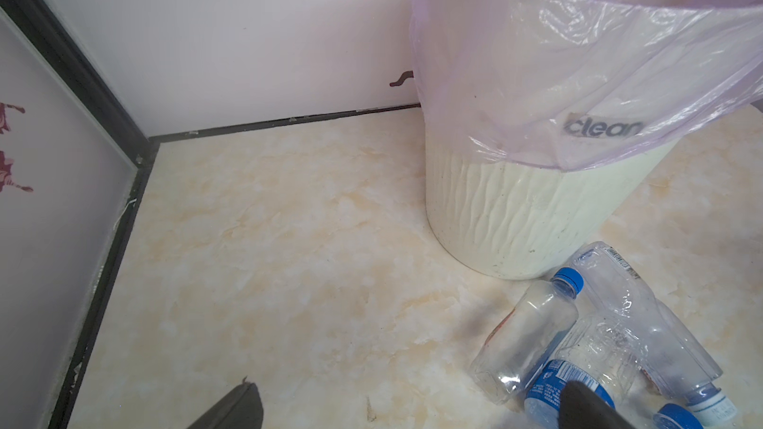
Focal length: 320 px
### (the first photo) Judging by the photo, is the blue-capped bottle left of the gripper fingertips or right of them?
right

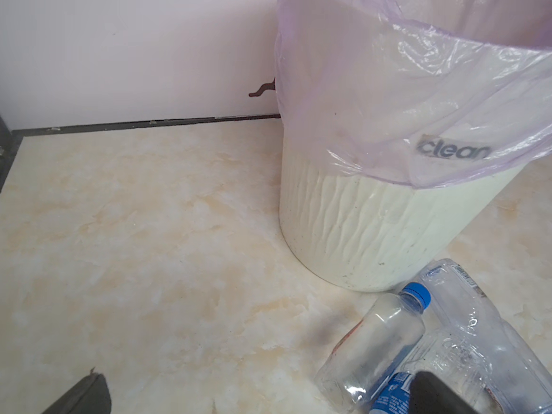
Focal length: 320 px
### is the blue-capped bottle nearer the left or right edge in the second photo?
right

